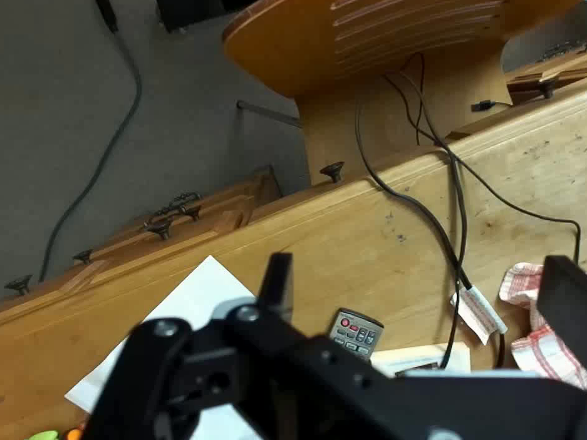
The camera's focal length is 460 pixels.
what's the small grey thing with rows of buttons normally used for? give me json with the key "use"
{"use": "controlling a device from a distance"}
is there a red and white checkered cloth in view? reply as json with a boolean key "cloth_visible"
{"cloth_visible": true}
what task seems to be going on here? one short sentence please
it's not clear, but the arm is over a wooden desk with a remote and some paper on it.
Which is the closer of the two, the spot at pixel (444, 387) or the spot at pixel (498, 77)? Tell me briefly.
the spot at pixel (444, 387)
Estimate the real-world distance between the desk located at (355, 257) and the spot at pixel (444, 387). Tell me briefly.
Around 0.375 metres, point to point.
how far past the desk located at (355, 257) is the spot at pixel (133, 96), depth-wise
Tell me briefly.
Something like 0.678 metres.
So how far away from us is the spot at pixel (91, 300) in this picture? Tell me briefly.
Approximately 0.471 metres.
